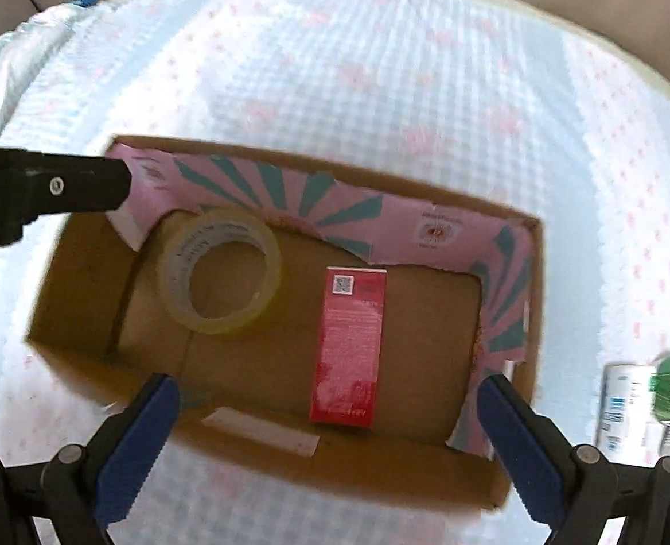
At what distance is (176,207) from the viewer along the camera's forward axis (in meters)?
0.29

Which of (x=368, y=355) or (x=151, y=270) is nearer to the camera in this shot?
(x=368, y=355)

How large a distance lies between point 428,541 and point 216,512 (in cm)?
16.6

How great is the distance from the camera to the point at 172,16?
0.46 m

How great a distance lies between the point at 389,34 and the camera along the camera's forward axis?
1.254 ft

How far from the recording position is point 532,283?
188 millimetres

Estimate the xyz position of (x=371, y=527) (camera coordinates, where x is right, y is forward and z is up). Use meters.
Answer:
(0.029, 0.211, -0.189)

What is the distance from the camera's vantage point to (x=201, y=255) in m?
0.29

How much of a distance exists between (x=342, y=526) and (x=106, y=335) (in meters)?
0.25

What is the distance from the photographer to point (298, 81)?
36.2cm

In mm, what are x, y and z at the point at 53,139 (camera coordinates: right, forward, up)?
(-431, 382, 207)

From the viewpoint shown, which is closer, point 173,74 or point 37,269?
point 37,269

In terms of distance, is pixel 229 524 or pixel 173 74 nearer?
pixel 229 524

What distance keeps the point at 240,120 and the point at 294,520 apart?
1.254 feet

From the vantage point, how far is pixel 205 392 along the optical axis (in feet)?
0.82

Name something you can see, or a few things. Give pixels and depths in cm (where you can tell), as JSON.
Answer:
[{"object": "open cardboard box", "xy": [268, 466]}, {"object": "clear tape roll", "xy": [220, 269]}, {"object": "red carton", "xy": [349, 344], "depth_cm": 23.3}]

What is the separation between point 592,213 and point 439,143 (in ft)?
0.58

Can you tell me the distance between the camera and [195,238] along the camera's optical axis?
269mm
